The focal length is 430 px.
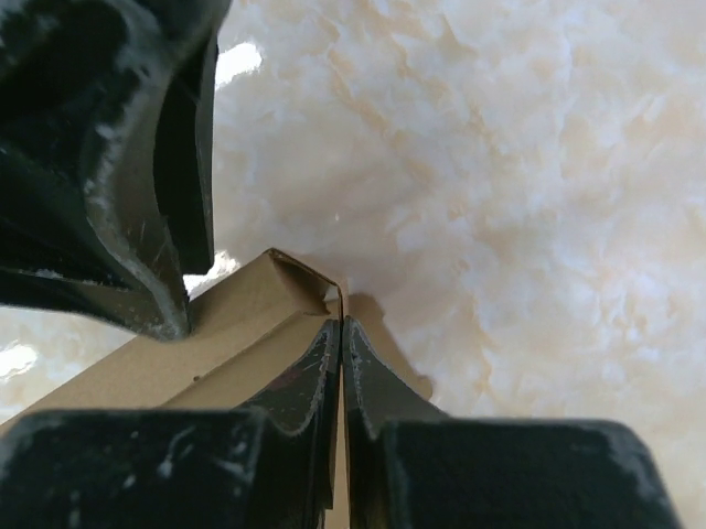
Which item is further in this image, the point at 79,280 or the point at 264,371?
the point at 264,371

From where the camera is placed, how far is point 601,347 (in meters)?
0.228

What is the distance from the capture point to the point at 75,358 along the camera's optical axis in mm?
221

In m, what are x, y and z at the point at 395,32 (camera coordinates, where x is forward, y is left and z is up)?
(0.216, -0.021, 0.119)

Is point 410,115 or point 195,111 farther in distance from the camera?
point 410,115

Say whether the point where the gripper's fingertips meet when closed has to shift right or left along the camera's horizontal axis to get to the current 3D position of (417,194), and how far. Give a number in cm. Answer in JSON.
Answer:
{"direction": "right", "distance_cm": 3.7}

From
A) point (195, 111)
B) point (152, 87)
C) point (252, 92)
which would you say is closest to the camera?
point (152, 87)

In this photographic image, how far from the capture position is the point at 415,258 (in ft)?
0.730

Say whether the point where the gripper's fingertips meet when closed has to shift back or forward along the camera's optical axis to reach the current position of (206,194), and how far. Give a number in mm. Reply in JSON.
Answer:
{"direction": "back", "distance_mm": 30}

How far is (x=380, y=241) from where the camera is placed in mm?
222

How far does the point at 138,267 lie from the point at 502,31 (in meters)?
0.214

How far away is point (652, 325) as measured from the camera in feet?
0.749

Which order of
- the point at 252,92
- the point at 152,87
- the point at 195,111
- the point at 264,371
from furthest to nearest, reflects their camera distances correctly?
the point at 252,92
the point at 264,371
the point at 195,111
the point at 152,87

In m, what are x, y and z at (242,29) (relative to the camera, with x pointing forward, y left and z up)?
(0.214, 0.055, 0.119)

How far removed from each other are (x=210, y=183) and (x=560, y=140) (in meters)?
0.183

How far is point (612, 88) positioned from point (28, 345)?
0.329 m

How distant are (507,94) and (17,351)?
0.933 ft

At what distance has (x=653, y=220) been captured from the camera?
225 millimetres

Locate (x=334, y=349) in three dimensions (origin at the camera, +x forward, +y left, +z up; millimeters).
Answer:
(112, 5, -21)

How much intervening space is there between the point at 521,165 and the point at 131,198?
19.8 centimetres

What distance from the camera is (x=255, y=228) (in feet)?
0.720

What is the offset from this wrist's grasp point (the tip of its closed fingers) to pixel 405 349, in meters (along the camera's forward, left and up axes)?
(0.076, -0.031, -0.022)

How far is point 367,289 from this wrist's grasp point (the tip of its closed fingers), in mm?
75

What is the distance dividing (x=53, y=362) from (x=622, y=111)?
1.054 feet

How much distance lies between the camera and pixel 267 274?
14.2cm

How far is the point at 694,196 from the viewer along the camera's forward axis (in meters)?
0.225

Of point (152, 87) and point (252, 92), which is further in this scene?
point (252, 92)
